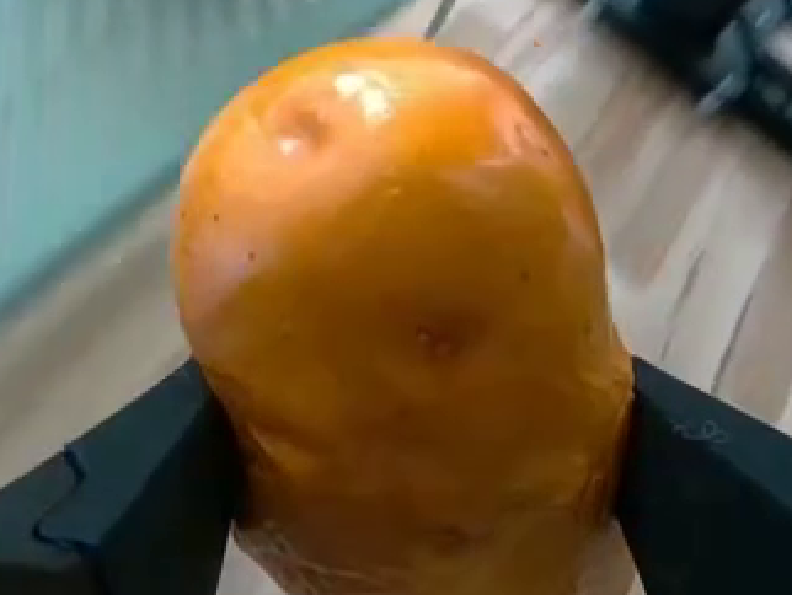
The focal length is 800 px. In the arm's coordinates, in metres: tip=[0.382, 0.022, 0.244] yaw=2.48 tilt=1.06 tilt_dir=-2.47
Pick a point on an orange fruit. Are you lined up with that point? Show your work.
Orange fruit: at (404, 338)
Spot straight below the gripper: (416, 398)
Error right in the picture ≈ -0.015 m
Error up in the picture ≈ -0.009 m, after correcting for the viewing angle (in raw pixels, the point is above the landing spot)
Picture right, in the arm's axes = (cos(yaw), sin(yaw)) = (cos(2.48), sin(2.48)) = (-0.789, 0.614)
Picture up, in the arm's axes = (-sin(yaw), cos(yaw)) = (-0.614, -0.789)
Move = error right · picture right + error up · picture up = -0.015 · (-0.789, 0.614) + (-0.009) · (-0.614, -0.789) = (0.017, -0.002) m
New position = tip + move = (0.382, 0.022) + (0.017, -0.002) = (0.399, 0.020) m
Distance to move = √(0.017² + (-0.002)²) = 0.017 m
Lined up (within 0.02 m)? 0.017 < 0.02, so yes
